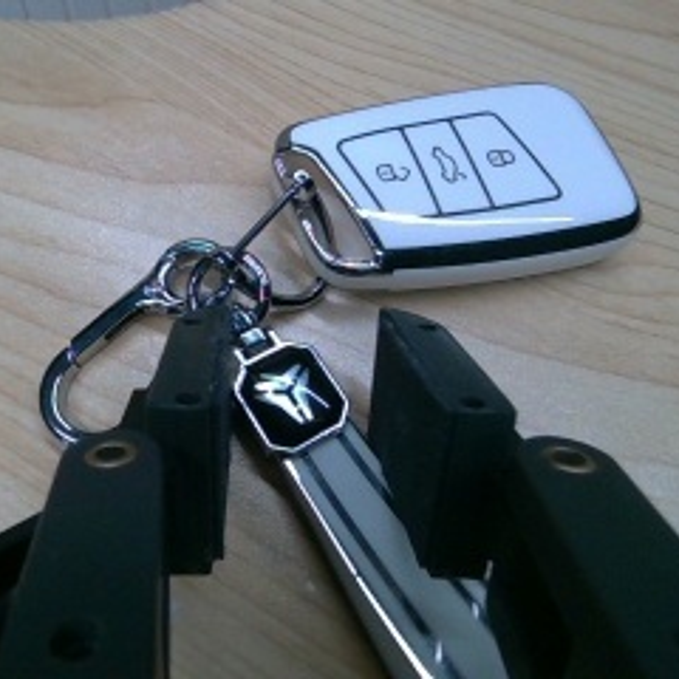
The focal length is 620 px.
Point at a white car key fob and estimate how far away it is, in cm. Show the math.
Pixel: (473, 182)
Opposite edges: (297, 216), (618, 162)
Apparent span = sqrt((618 - 297)^2 + (216 - 162)^2) = 326 px
Real span: about 6.3 cm
Depth = focal length * real span / apparent span = 620 * 6.3 / 326 = 12.0 cm
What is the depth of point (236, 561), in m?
0.101
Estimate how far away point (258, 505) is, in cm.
10.4
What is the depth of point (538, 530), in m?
0.059
